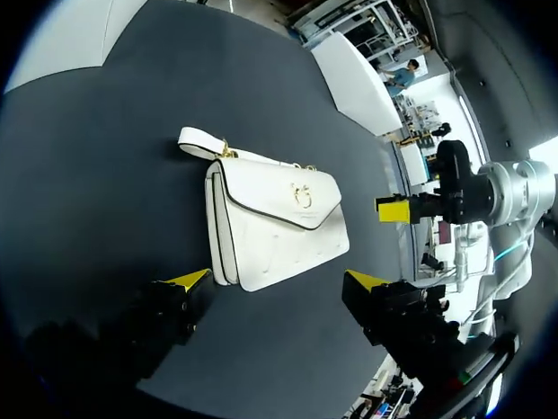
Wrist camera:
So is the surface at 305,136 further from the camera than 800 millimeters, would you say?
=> no
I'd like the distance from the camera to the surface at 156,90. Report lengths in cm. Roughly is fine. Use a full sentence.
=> Relative to the camera, the surface at 156,90 sits at a depth of 18 centimeters.
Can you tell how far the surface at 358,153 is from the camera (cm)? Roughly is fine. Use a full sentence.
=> The surface at 358,153 lies at roughly 53 centimeters from the camera.
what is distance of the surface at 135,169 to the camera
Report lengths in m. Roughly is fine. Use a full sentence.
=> The surface at 135,169 has a depth from the camera of 0.16 meters.
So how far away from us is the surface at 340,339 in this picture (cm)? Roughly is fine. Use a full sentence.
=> From where the picture was taken, the surface at 340,339 is about 33 centimeters away.
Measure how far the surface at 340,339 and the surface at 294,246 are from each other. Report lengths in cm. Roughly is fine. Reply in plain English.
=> Straight-line distance, the surface at 340,339 to the surface at 294,246: 29 centimeters.
